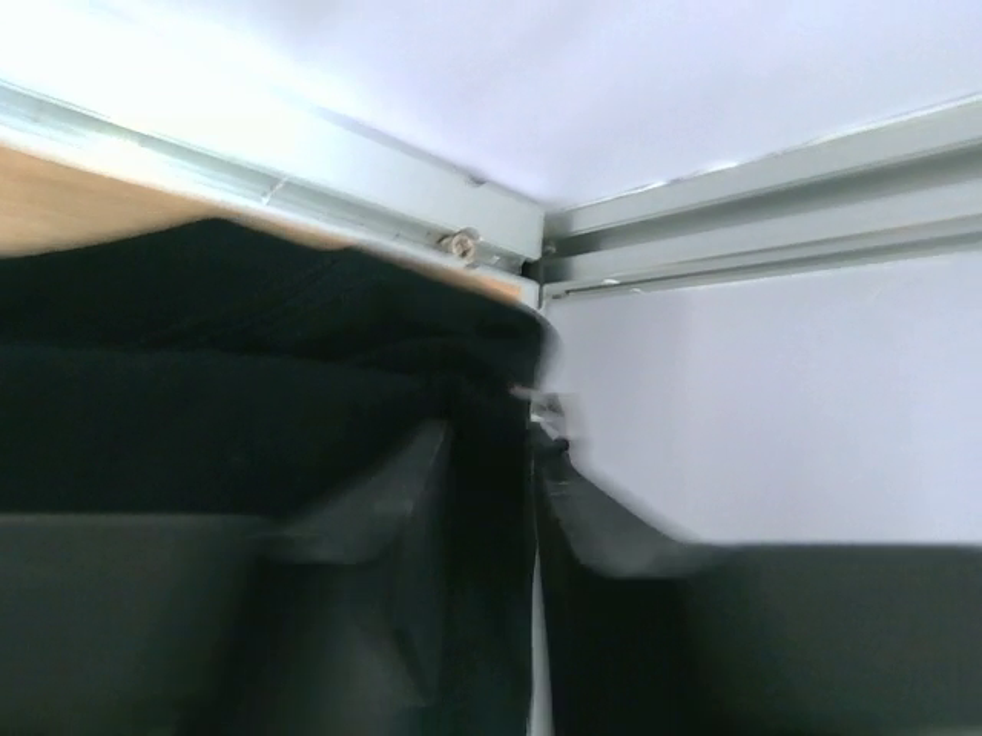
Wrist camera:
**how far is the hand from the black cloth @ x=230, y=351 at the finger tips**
0.062 m.

